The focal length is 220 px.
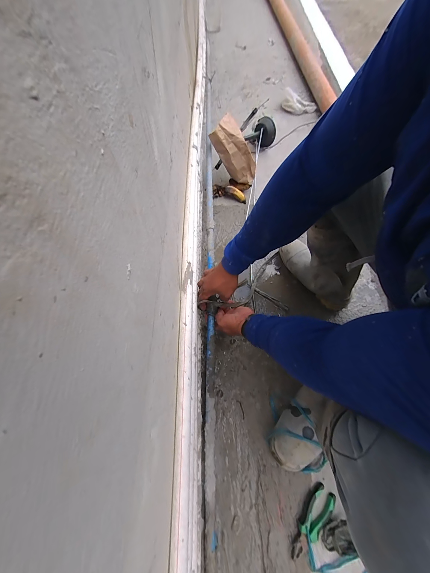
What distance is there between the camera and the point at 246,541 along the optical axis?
51.4 centimetres

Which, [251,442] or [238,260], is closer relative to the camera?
[238,260]

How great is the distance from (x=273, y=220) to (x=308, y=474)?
0.627 meters

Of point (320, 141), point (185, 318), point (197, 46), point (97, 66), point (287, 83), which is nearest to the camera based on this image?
point (97, 66)

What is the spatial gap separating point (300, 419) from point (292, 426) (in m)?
0.027

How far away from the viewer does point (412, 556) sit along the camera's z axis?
0.538 ft

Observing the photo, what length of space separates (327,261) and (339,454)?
457mm

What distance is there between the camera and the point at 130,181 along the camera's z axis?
0.618 feet

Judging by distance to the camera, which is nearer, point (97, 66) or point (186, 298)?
point (97, 66)

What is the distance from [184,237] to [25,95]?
463 mm

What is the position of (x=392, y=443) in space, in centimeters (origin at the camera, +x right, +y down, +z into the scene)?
(17.8, 15.7, 22.3)

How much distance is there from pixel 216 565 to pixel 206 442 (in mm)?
249

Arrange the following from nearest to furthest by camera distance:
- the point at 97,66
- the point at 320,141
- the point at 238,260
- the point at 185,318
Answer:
the point at 97,66 < the point at 320,141 < the point at 185,318 < the point at 238,260

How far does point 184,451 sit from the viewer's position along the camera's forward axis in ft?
1.191

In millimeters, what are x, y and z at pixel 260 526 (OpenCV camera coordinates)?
(106, 562, 521)

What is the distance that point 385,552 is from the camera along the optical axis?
0.185m

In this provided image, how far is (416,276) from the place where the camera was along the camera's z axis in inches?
7.94

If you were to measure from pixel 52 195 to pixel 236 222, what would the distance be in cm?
85.6

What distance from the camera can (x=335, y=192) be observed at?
0.334 metres

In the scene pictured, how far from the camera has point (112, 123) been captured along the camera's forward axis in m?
0.150

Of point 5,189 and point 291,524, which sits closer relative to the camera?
point 5,189

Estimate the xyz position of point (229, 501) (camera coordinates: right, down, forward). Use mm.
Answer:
(36, 523, 541)

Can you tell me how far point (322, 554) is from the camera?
1.641ft
